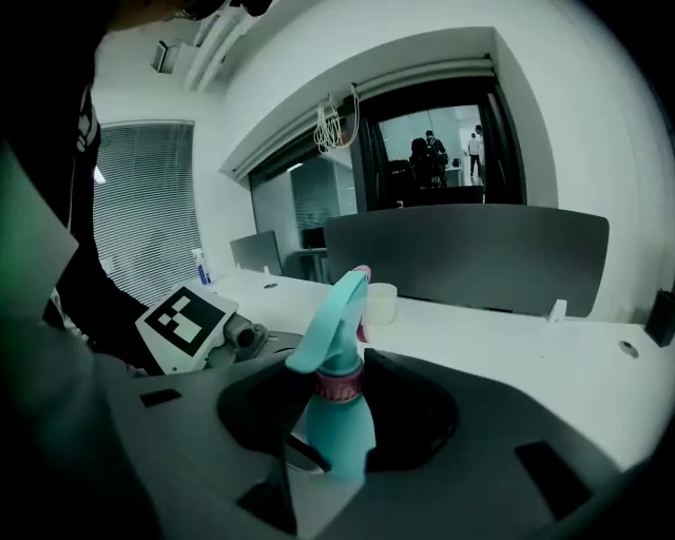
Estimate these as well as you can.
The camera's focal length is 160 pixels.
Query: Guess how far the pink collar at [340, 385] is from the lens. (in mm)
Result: 88 mm.
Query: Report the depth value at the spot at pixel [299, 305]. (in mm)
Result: 502 mm.
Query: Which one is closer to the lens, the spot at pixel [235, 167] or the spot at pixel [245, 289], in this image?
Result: The spot at pixel [245, 289].
